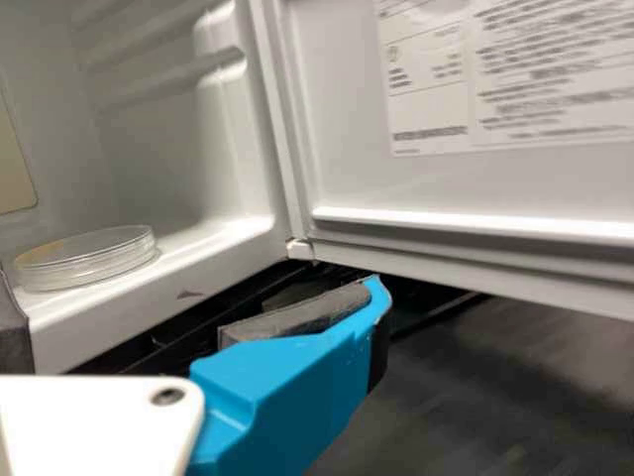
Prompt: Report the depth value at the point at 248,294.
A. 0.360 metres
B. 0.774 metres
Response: A. 0.360 metres

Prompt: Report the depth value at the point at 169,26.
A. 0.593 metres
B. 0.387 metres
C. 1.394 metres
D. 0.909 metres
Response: B. 0.387 metres

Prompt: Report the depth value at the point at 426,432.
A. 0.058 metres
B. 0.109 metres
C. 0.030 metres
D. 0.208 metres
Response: D. 0.208 metres

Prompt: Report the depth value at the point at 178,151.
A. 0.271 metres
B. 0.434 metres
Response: B. 0.434 metres

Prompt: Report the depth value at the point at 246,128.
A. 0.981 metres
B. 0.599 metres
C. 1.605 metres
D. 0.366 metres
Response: D. 0.366 metres

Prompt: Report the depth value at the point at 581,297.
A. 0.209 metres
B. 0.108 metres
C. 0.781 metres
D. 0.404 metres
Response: A. 0.209 metres

